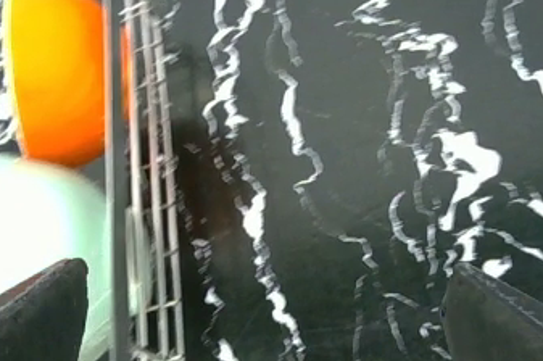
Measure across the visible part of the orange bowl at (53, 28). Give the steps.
Physical size ≈ 4.8 cm
Edge pixels: (5, 70), (103, 70)
Size in pixels = 103 − 5 = 98 px
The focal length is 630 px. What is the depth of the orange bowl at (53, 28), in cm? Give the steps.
Depth = focal length × physical size / size in pixels = 630 × 4.8 / 98 = 30.9 cm
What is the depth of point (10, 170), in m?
0.296
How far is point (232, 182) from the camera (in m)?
0.390
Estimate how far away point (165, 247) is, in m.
0.388
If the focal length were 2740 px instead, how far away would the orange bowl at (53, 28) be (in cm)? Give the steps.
Depth = focal length × physical size / size in pixels = 2740 × 4.8 / 98 = 134.2 cm
